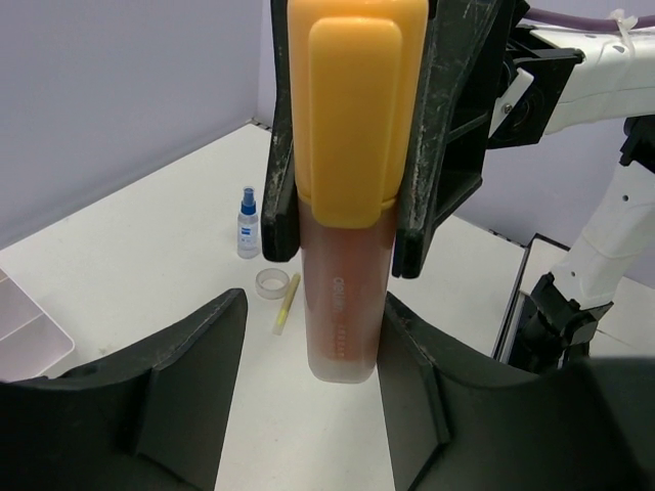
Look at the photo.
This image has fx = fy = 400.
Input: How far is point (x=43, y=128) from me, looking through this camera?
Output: Around 599 millimetres.
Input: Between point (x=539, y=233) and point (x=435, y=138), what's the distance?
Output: Around 860 millimetres.
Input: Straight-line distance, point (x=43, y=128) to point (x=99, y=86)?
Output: Around 111 millimetres.
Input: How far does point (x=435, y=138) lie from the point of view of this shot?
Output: Around 88 millimetres.
